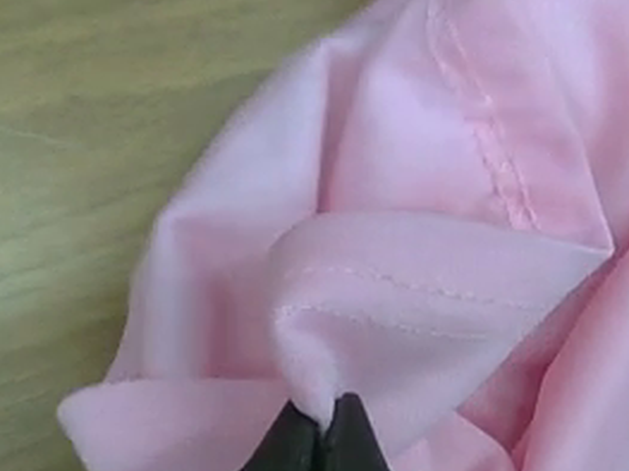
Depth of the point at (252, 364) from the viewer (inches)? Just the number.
7.0
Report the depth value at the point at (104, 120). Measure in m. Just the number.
0.208
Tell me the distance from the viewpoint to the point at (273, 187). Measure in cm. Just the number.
18.7
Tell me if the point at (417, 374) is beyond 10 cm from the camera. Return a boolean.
True
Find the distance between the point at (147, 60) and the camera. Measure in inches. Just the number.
8.3
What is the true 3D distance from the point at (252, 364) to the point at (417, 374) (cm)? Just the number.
3.5
